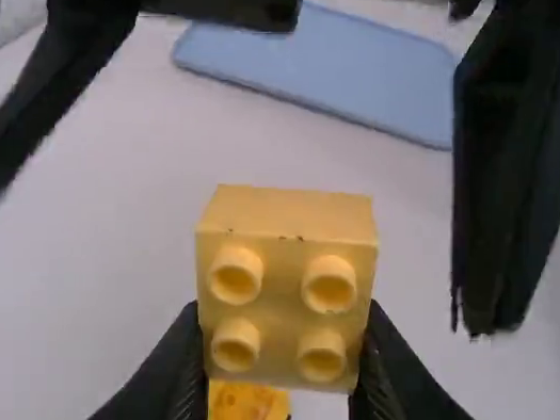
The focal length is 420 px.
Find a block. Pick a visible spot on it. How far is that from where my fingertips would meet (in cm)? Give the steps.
Where the fingertips would meet: pixel (280, 324), depth ≈ 9.5 cm
Block: pixel (287, 281), depth ≈ 7.7 cm
Ahead = object depth − fingertip depth = 7.7 − 9.5 = -1.8 cm
Right of the fingertips ≈ 0.1 cm
Down from the fingertips ≈ -1.4 cm
Distance = √(ahead² + right² + down²) = √((-1.8)² + 0.1² + (-1.4)²) = 2.3 cm
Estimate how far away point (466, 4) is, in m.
0.11
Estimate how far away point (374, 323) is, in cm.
7.9
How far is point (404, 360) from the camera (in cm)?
6.6
